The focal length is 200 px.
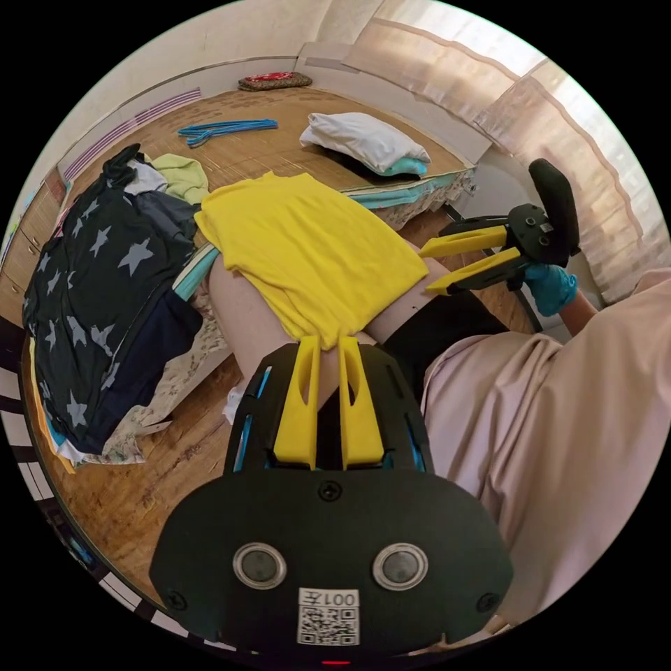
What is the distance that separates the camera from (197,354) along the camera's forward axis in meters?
0.434

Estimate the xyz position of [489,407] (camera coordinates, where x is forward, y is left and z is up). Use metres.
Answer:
(0.146, -0.143, -0.062)

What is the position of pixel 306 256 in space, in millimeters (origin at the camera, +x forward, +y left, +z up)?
(266, 45, 120)

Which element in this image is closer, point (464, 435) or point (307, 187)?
point (464, 435)

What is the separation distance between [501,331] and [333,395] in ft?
0.979

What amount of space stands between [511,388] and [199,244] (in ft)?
1.588

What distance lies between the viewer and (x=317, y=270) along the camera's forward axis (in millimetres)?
259

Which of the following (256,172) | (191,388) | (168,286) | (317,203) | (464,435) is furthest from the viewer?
(191,388)

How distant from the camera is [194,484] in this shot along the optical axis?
64.9cm

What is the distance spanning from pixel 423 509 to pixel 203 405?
1005 mm

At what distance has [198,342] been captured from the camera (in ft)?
1.324

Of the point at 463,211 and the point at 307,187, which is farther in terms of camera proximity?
the point at 463,211

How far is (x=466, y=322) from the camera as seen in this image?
10.39 inches

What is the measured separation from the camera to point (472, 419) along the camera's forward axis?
155 millimetres

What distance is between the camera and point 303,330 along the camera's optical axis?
21.9 centimetres

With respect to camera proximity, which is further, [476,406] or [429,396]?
[429,396]

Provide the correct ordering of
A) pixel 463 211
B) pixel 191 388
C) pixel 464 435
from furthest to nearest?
1. pixel 463 211
2. pixel 191 388
3. pixel 464 435

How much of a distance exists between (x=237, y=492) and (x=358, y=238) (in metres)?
0.321

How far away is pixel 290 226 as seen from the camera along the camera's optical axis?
11.04 inches

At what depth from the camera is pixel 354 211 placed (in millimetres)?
296

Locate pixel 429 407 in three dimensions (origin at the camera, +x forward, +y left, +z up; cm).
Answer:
(20.1, -10.4, -7.5)

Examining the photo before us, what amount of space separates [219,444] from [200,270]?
83.0 cm
